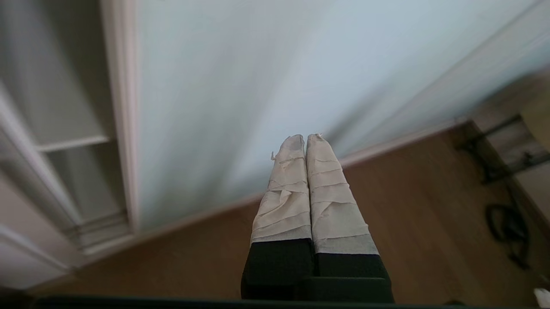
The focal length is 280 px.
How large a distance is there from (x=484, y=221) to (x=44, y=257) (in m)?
2.114

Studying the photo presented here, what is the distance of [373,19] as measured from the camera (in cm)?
42.1

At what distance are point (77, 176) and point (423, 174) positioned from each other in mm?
1724

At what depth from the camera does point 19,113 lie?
17.19 inches

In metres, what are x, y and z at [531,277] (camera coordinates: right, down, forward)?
(1.503, 0.694, 1.639)

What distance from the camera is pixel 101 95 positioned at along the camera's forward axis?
0.562 metres

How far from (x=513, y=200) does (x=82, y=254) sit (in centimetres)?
250.4

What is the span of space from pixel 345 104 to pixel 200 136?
35.7 cm

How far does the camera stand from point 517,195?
197.6 centimetres

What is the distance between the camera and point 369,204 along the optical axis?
141.9 cm

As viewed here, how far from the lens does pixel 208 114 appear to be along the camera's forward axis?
44.7cm

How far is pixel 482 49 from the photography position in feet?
2.519

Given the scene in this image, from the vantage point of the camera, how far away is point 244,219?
1.149m

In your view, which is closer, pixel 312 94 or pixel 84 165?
pixel 312 94

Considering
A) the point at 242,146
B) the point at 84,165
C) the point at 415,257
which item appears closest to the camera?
the point at 242,146

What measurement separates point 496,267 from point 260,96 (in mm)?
1827

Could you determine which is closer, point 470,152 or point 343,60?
point 343,60

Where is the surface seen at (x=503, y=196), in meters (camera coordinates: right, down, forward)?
(1.583, 0.261, 1.927)

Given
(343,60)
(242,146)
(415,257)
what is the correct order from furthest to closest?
1. (415,257)
2. (242,146)
3. (343,60)

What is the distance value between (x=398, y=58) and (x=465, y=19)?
0.149 m

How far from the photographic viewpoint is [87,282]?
0.855m

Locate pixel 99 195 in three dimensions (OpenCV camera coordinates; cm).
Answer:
(-56.5, 12.0, 90.8)
